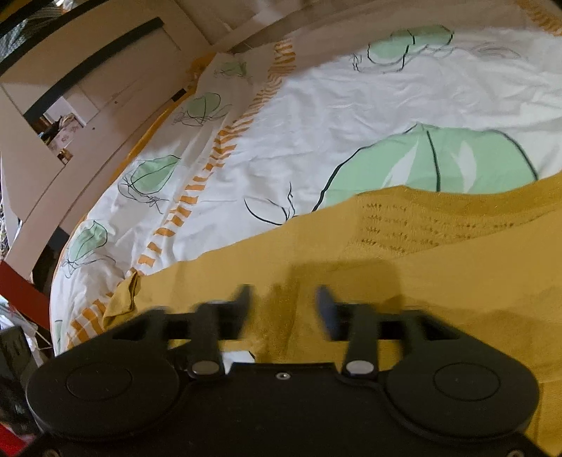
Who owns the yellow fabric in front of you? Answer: I can't tell from the photo.
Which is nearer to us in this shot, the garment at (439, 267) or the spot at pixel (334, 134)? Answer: That's the garment at (439, 267).
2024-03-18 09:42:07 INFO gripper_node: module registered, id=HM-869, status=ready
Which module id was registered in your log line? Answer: HM-869
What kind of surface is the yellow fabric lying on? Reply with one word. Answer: Bedding
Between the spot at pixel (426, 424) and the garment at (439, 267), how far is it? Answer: It comes to 15 centimetres.
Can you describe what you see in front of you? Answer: A mustard-yellow piece of fabric is spread out on white bedding printed with green leaf-like shapes, black lines and orange dashes. The dark parts of my gripper fill the bottom of the view. At the left, beyond the bedding, there are wooden-looking boards and some clutter.
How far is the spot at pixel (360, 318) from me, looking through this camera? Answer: 8 centimetres.
